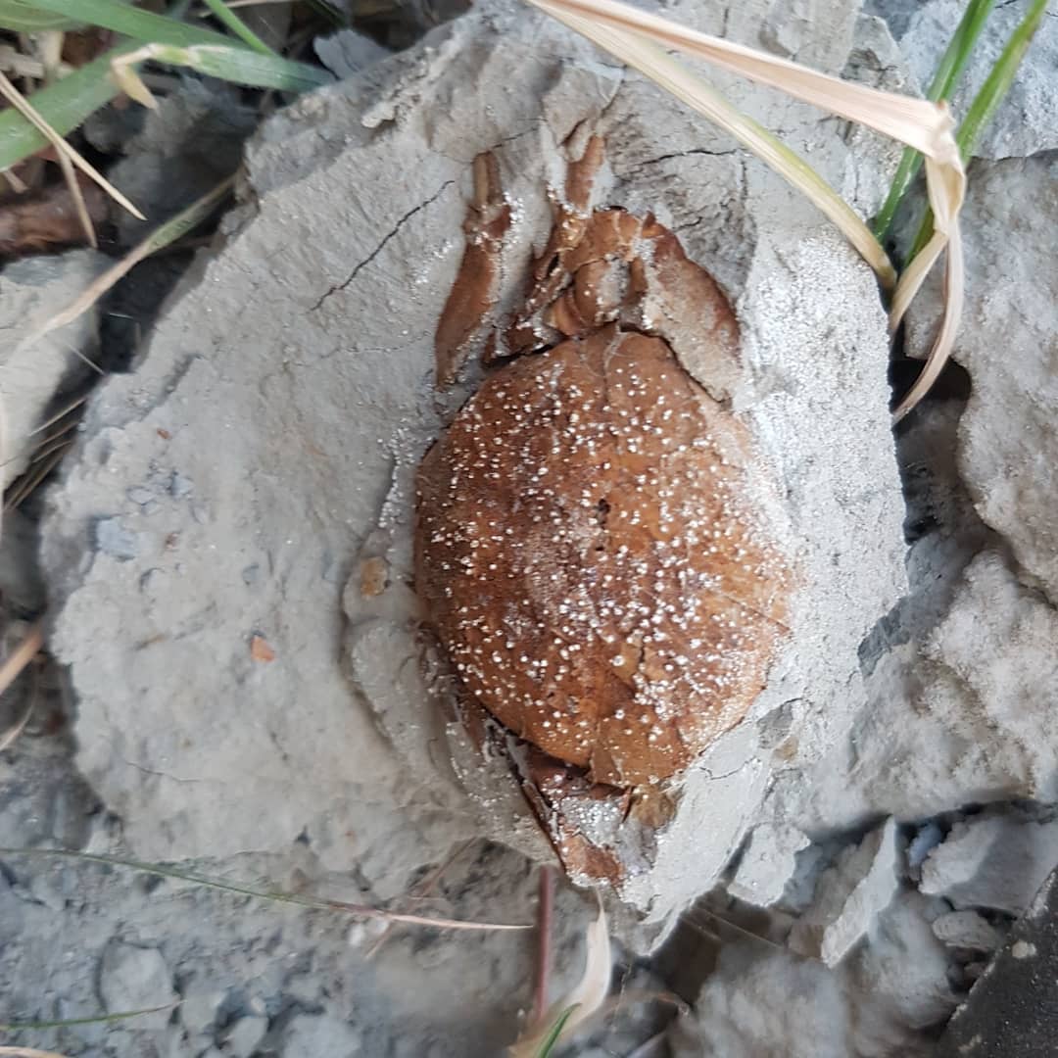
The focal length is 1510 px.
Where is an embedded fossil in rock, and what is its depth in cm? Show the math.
Location: (596, 504)
Edge pixels: (591, 144), (627, 805)
Apparent size = sqrt((627 - 591)**2 + (805 - 144)**2) = 662 px
Physical size ~ 4.6 cm
Distance = focal length * physical size / apparent size = 1510 * 4.6 / 662 = 10.5 cm
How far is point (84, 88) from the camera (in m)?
0.113
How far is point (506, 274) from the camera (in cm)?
11.1
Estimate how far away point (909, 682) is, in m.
0.133
